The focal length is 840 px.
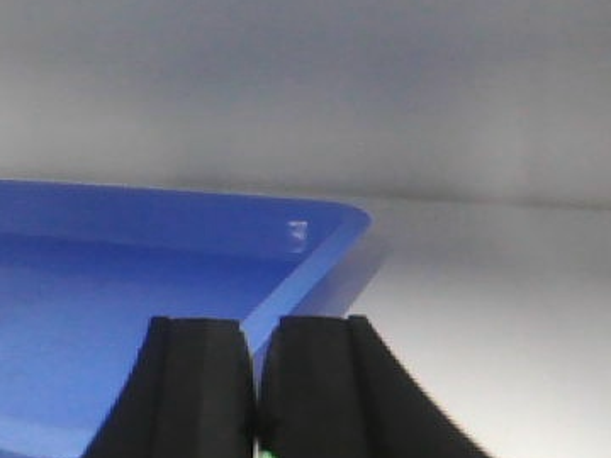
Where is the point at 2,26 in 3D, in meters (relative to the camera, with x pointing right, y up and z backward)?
(-0.252, 0.169, -0.678)

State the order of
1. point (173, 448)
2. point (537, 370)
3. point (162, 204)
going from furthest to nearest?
point (162, 204)
point (537, 370)
point (173, 448)

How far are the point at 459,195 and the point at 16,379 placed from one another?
0.348 metres

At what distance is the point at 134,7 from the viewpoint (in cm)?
63.5

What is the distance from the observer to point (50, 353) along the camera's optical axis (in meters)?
0.363

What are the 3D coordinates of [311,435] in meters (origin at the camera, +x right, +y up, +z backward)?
(0.001, -0.023, -0.096)

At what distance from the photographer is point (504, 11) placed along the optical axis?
0.553 metres

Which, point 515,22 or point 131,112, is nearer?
point 515,22

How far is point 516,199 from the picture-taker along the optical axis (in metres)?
0.583

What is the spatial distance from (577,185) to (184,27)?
0.304 m

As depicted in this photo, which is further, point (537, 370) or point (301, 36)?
point (301, 36)

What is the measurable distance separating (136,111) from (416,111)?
224mm

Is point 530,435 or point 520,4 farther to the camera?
point 520,4

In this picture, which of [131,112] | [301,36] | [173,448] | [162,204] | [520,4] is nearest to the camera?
[173,448]

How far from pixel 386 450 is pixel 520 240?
0.437 metres

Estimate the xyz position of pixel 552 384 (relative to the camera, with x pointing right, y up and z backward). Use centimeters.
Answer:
(9.5, -5.9, -33.9)

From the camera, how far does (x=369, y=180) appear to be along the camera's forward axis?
61.2 cm

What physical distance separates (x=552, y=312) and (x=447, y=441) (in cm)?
32.9

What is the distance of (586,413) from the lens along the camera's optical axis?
0.318m

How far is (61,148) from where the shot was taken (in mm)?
690

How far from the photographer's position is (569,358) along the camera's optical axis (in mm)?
360

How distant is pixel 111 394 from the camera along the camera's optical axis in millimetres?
328

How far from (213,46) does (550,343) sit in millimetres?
357
